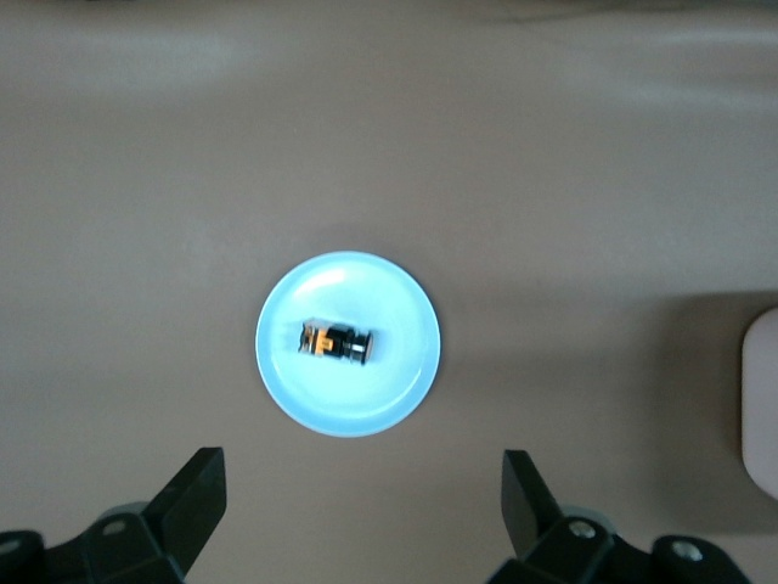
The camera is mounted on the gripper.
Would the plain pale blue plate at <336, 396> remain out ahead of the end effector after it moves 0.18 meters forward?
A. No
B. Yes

B

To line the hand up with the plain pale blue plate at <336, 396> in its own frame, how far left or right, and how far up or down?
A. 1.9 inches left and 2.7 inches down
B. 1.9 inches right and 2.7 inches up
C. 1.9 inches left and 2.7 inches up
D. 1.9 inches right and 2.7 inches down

A

